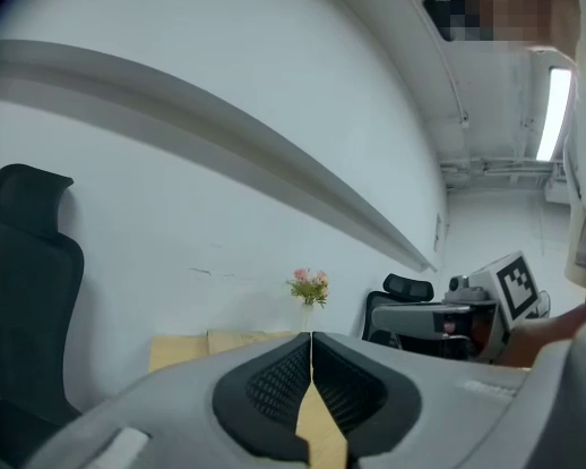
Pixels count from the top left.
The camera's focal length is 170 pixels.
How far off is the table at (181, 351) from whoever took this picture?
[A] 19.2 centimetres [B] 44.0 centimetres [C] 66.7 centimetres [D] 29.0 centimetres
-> [B] 44.0 centimetres
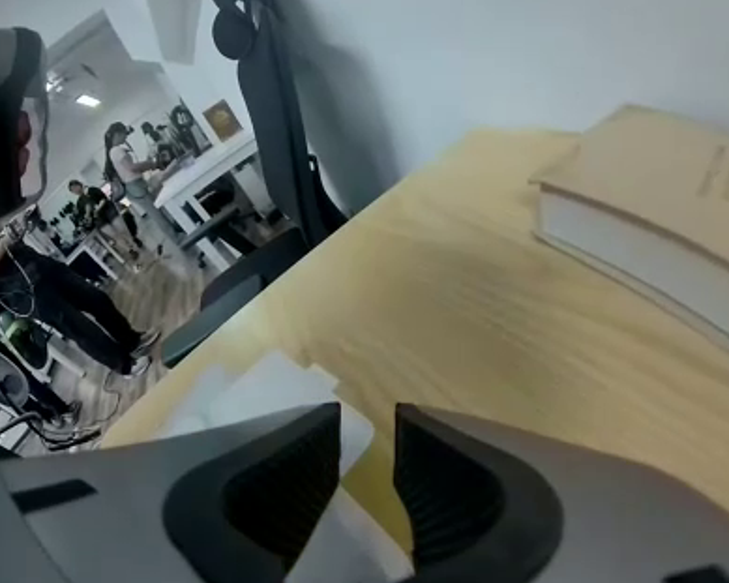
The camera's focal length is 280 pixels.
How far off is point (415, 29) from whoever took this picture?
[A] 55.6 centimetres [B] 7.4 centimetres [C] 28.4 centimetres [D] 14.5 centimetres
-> [C] 28.4 centimetres
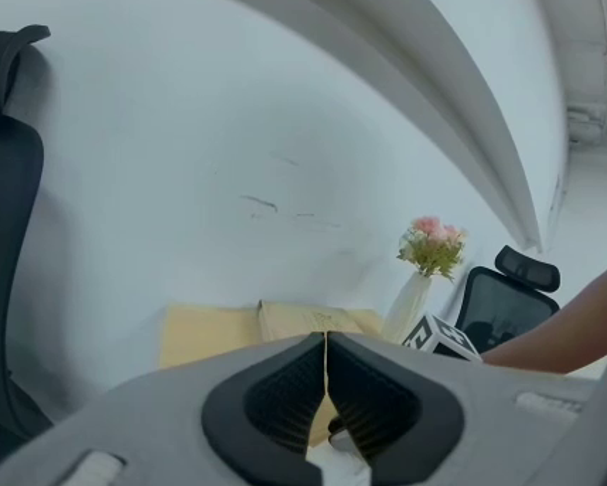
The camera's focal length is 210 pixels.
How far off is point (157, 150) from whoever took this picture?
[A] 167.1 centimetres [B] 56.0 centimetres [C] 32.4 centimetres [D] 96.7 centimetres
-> [C] 32.4 centimetres
